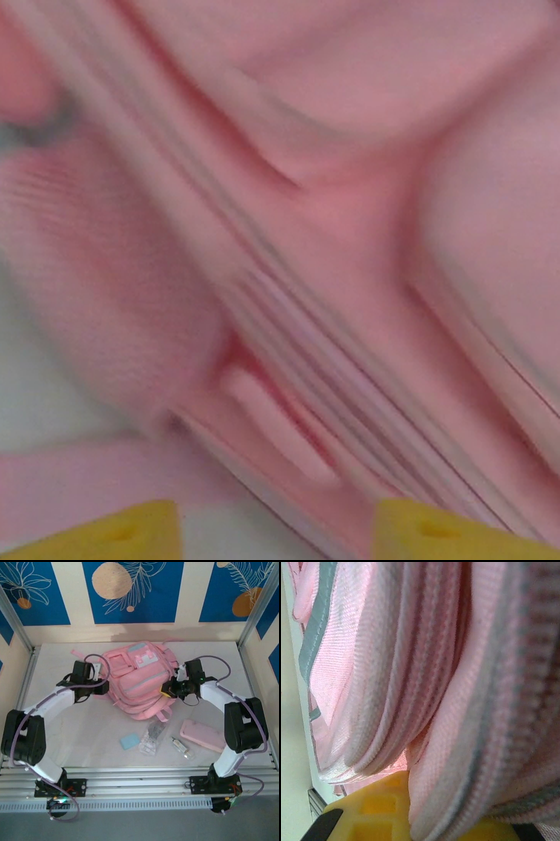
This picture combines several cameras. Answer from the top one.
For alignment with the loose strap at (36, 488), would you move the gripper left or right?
Going by the photo, left.

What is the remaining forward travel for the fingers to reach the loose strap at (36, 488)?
7.1 cm from the fingertips.

